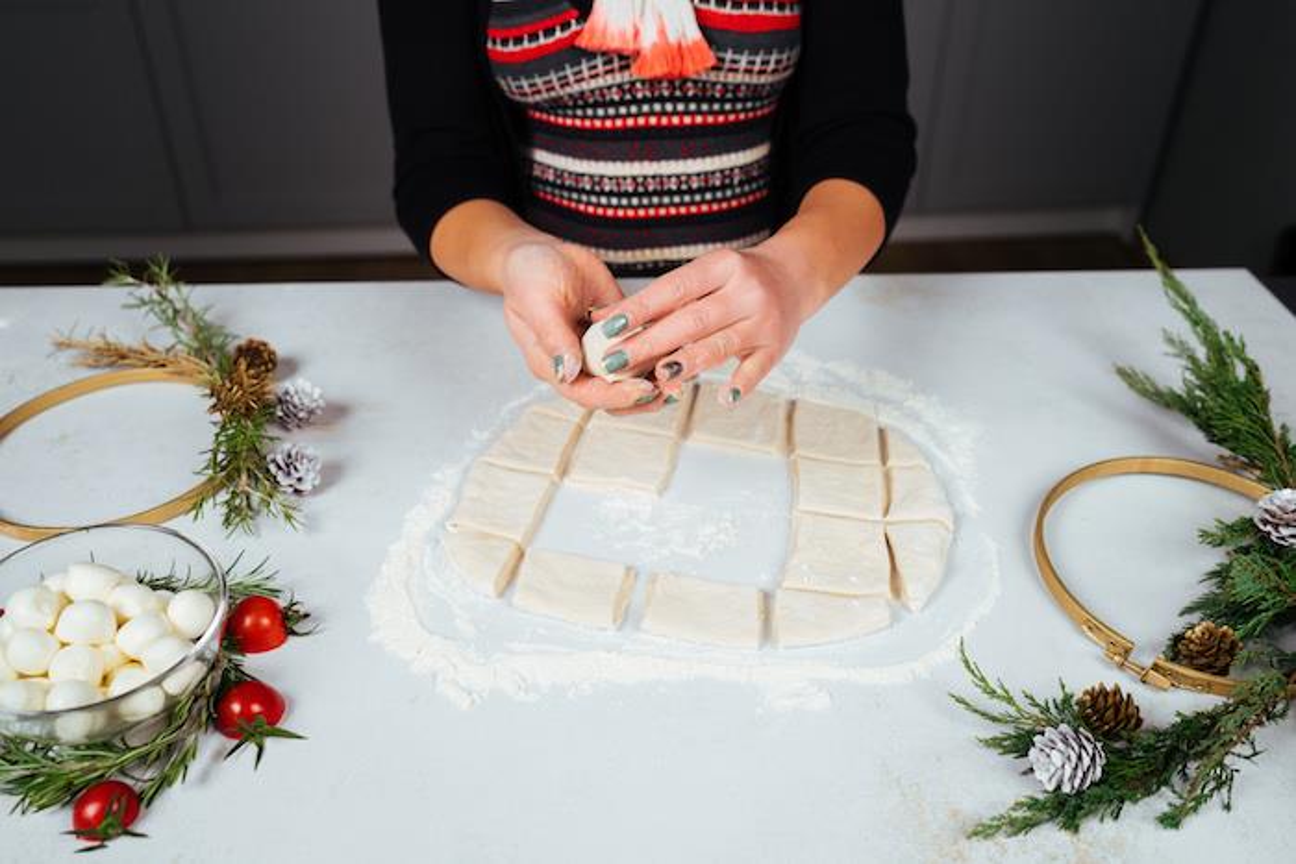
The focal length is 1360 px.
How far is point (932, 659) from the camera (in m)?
0.73
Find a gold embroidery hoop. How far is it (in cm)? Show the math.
Location: (1089, 620)
Edge pixels: (1130, 457), (1143, 681)
Size in pixels = √((1143 − 1130)² + (681 − 457)²) = 224 px
Actual size ≈ 11.9 cm
Distance = focal length × actual size ÷ size in pixels = 1360 × 11.9 ÷ 224 = 72.2 cm
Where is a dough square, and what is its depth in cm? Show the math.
Location: (574, 589)
Edge pixels: (517, 580), (628, 598)
Size in pixels = √((628 − 517)² + (598 − 580)²) = 112 px
Actual size ≈ 6.4 cm
Distance = focal length × actual size ÷ size in pixels = 1360 × 6.4 ÷ 112 = 77.7 cm
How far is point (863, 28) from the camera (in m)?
0.98
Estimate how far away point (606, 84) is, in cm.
99.3
